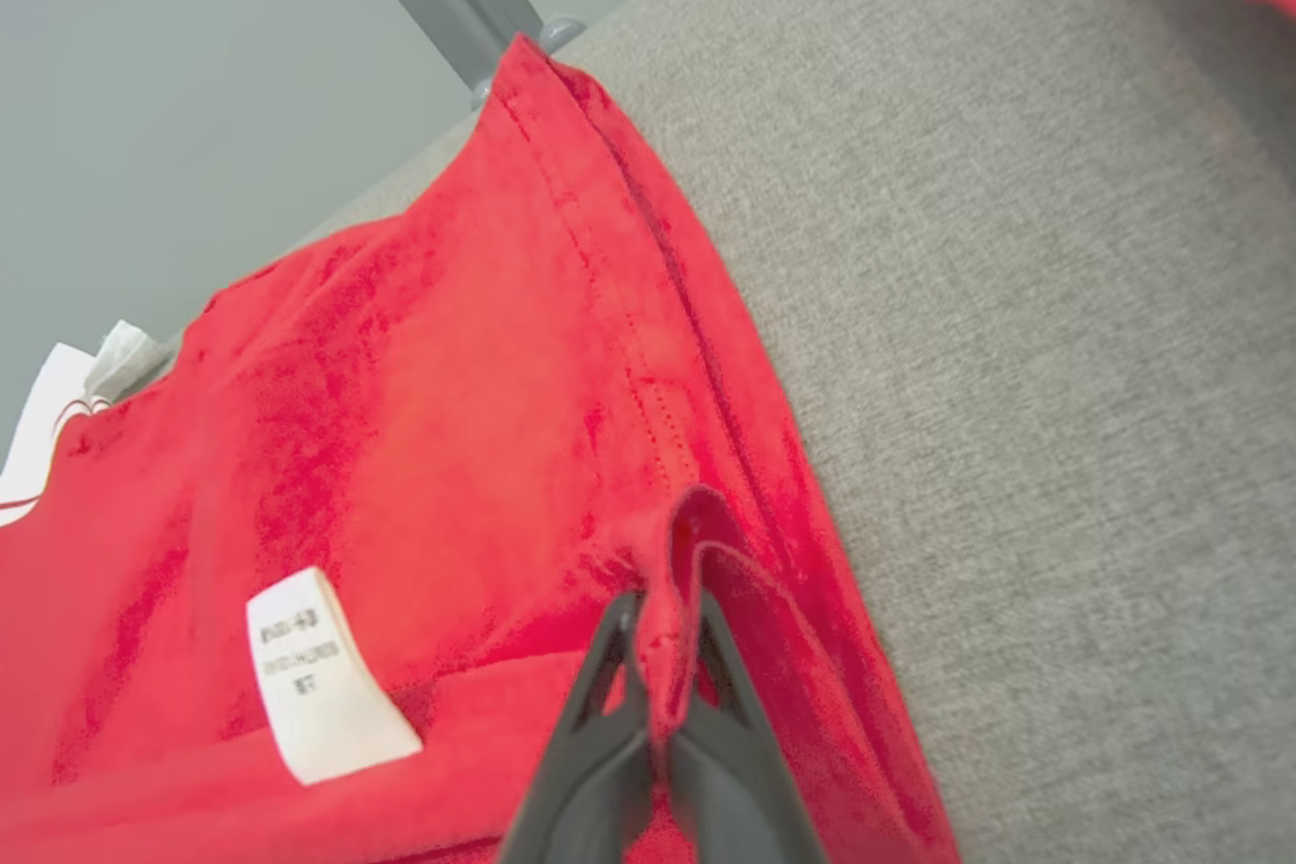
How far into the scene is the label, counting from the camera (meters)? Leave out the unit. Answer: 0.12
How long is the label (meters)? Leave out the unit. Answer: 0.03
